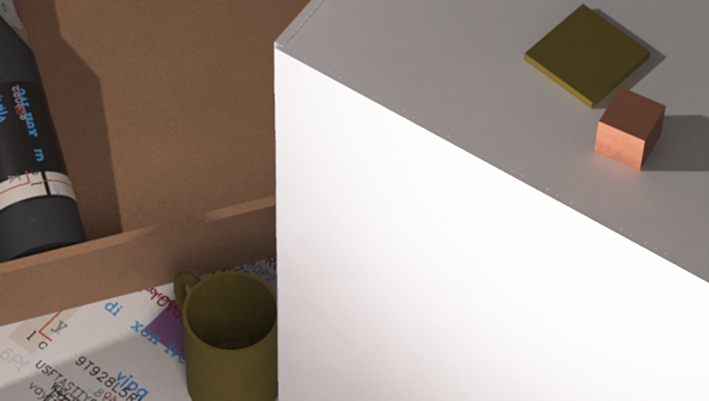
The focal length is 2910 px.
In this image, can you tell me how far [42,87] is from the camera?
244.0cm

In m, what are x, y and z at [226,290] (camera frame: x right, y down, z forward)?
(-0.102, 0.072, 2.330)

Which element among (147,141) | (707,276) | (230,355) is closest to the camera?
(707,276)

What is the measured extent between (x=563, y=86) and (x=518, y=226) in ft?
0.291

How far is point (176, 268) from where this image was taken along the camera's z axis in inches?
95.04

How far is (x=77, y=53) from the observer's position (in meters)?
2.565

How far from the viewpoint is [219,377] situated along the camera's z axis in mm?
2299

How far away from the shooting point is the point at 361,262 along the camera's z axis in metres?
1.890

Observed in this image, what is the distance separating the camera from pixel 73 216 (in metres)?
2.385

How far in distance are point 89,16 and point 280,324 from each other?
0.652 m

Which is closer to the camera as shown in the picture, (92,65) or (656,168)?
(656,168)

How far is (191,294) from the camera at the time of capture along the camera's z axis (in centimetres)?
230.0

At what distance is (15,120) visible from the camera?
7.870 feet

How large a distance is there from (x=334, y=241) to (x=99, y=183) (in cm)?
62.8

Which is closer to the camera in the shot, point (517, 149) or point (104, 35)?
point (517, 149)

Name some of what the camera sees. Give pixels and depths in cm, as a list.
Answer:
- tile [587, 55]: 176.0 cm

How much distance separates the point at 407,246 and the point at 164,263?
1.945 feet

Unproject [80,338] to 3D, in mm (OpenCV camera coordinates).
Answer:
(-225, 114, 2396)
